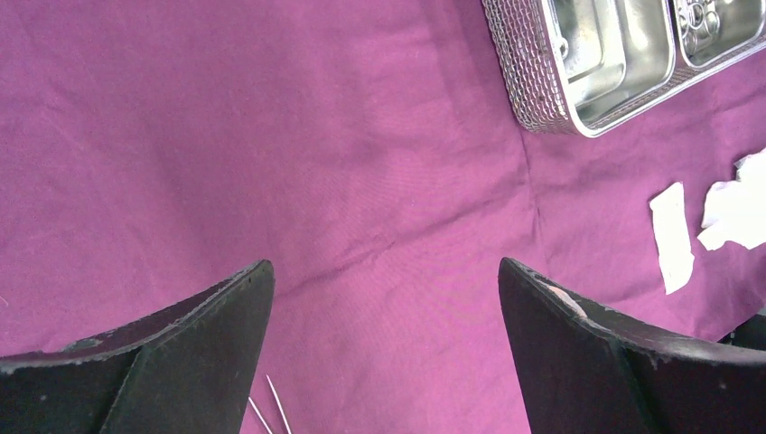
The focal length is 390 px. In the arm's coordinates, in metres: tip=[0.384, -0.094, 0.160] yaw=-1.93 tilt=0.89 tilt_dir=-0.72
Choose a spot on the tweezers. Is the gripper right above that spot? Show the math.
Tweezers: at (272, 388)
Going straight down, the gripper lands at: (306, 231)
Offset right in the image ≈ -0.026 m
Offset up in the image ≈ -0.116 m
Image right, in the arm's axes = (cos(yaw), sin(yaw)) = (cos(-1.93), sin(-1.93)) = (-0.352, -0.936)
Image up, in the arm's axes = (-sin(yaw), cos(yaw)) = (0.936, -0.352)
Move = offset right × image right + offset up × image up = -0.026 × (-0.352, -0.936) + (-0.116) × (0.936, -0.352) = (-0.099, 0.065) m
Target = tip + move = (0.384, -0.094) + (-0.099, 0.065) = (0.285, -0.029) m
Length of the move = √((-0.099)² + 0.065²) = 0.118 m
Lined up (within 0.02 m)? 0.118 ≥ 0.02, so no
